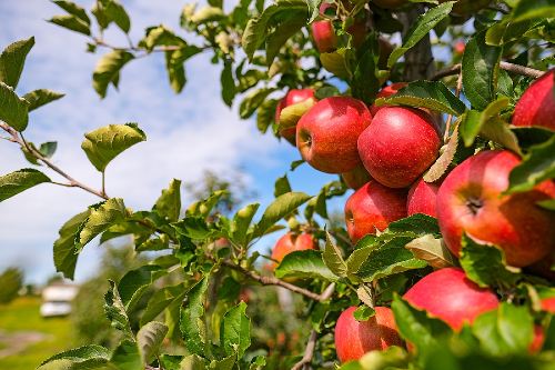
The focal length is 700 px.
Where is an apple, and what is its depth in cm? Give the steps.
Location: (451, 297)
Opposite edges: (409, 289), (497, 305)
Size in pixels = √((497 − 409)² + (305 − 289)²) = 89 px
Actual size ≈ 6.7 cm
Depth = focal length × actual size ÷ size in pixels = 700 × 6.7 ÷ 89 = 52.7 cm
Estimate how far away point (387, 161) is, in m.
0.666
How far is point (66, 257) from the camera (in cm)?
81.7
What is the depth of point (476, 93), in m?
0.613
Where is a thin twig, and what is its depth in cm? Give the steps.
Location: (502, 66)
Opposite edges: (432, 76), (543, 71)
Size in pixels = √((543 − 432)² + (76 − 71)²) = 111 px
Actual size ≈ 10.6 cm
Depth = focal length × actual size ÷ size in pixels = 700 × 10.6 ÷ 111 = 66.8 cm
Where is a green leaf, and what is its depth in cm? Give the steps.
Location: (425, 98)
Opposite edges: (376, 99), (463, 103)
Size in pixels = √((463 − 376)² + (103 − 99)²) = 87 px
Actual size ≈ 7.8 cm
Depth = focal length × actual size ÷ size in pixels = 700 × 7.8 ÷ 87 = 62.8 cm
